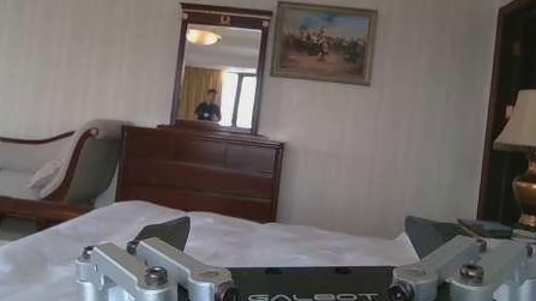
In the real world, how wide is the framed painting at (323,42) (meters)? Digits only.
0.76
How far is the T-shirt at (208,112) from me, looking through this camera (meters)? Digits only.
3.71
